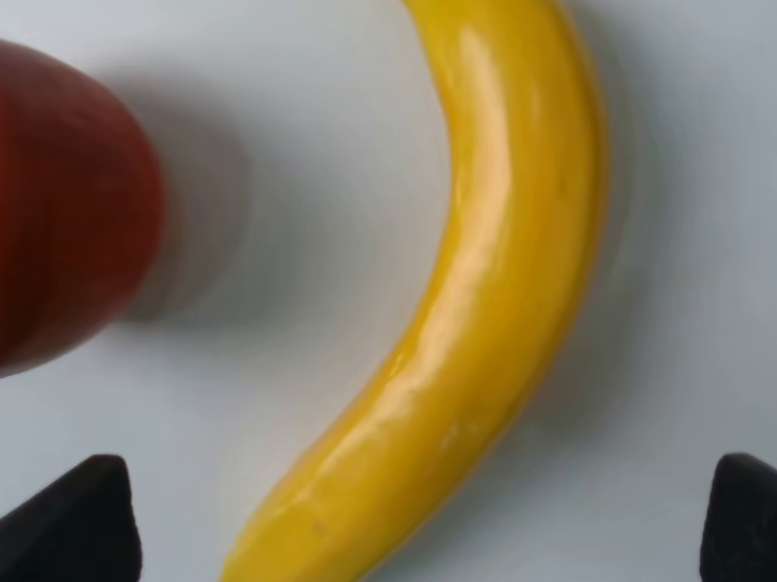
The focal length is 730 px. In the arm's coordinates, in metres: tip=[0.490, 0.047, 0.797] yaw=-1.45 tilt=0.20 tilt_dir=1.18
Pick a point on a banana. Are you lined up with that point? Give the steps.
Banana: pixel (486, 304)
Going straight down, the gripper lands at: (441, 375)
Error right in the image ≈ 0.009 m
Error up in the image ≈ 0.016 m
Image right, in the arm's axes = (cos(yaw), sin(yaw)) = (cos(-1.45), sin(-1.45)) = (0.121, -0.993)
Image up, in the arm's axes = (-sin(yaw), cos(yaw)) = (0.993, 0.121)
Move = error right × image right + error up × image up = 0.009 × (0.121, -0.993) + 0.016 × (0.993, 0.121) = (0.017, -0.007) m
Target = tip + move = (0.490, 0.047) + (0.017, -0.007) = (0.507, 0.040) m
Distance to move = √(0.017² + (-0.007)²) = 0.018 m
Lined up (within 0.02 m)? 0.018 < 0.02, so yes
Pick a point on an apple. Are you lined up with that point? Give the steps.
Apple: pixel (61, 206)
Going straight down, the gripper lands at: (441, 375)
Error right in the image ≈ -0.076 m
Error up in the image ≈ 0.038 m
Image right, in the arm's axes = (cos(yaw), sin(yaw)) = (cos(-1.45), sin(-1.45)) = (0.121, -0.993)
Image up, in the arm's axes = (-sin(yaw), cos(yaw)) = (0.993, 0.121)
Move = error right × image right + error up × image up = -0.076 × (0.121, -0.993) + 0.038 × (0.993, 0.121) = (0.029, 0.080) m
Target = tip + move = (0.490, 0.047) + (0.029, 0.080) = (0.519, 0.127) m
Distance to move = √(0.029² + 0.080²) = 0.085 m
Lined up (within 0.02 m)? 0.085 ≥ 0.02, so no
